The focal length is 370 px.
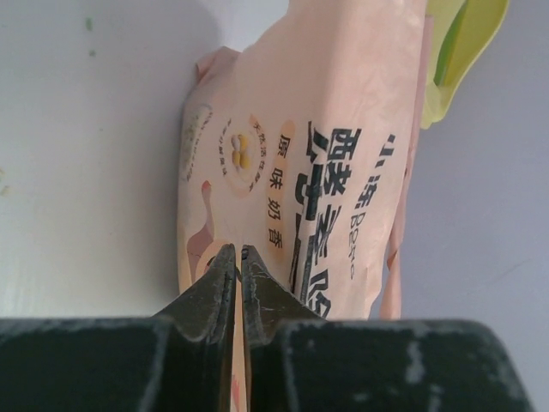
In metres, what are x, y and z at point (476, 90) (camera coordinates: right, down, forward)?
(0.395, -0.227, 0.759)

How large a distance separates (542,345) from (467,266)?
0.186 m

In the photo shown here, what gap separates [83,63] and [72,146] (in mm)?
45

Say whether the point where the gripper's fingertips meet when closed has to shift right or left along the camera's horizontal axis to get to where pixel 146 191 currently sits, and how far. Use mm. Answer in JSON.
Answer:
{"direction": "left", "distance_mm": 77}

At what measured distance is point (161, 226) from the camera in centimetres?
27.9

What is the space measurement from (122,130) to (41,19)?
73 mm

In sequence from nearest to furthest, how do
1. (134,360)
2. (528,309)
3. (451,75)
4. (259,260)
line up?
1. (134,360)
2. (259,260)
3. (451,75)
4. (528,309)

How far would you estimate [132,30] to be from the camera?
213 mm

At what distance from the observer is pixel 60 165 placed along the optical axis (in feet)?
0.640

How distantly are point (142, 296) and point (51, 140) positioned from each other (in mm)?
143

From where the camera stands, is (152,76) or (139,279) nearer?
(152,76)

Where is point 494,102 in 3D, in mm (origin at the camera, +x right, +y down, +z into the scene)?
(422, -200, 748)

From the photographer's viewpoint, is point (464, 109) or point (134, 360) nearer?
point (134, 360)

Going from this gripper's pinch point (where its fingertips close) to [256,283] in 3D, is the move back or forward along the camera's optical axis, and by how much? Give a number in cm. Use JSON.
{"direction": "back", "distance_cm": 4.8}

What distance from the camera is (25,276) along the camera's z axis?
0.193 meters

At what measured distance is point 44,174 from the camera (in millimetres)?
188

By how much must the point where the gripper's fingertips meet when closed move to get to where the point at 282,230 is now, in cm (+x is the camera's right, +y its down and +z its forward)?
(1.8, -0.9, -1.3)

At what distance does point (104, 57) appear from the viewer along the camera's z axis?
20.1 cm

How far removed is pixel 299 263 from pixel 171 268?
200 millimetres

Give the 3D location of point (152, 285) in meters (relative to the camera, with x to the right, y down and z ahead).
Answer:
(-0.098, 0.064, 0.287)

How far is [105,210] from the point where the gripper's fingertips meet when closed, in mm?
126

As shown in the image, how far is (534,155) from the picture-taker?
28.48 inches

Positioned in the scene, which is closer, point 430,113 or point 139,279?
point 139,279

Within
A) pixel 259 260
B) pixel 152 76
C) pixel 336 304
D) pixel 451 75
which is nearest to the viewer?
pixel 259 260

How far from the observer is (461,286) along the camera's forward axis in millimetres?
795

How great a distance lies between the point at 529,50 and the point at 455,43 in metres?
0.163

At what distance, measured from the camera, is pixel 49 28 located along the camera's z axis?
0.172 m
